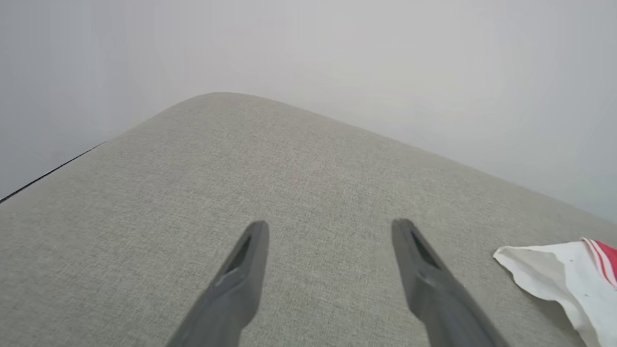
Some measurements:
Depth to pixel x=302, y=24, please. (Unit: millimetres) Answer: approximately 557 mm
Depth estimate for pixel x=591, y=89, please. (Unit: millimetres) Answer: approximately 487 mm
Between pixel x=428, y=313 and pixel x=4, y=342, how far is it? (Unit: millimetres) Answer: approximately 217 mm
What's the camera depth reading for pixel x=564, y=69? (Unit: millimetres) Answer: approximately 484 mm
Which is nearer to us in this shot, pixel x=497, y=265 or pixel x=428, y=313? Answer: pixel x=428, y=313
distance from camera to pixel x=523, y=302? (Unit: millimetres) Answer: approximately 227 mm
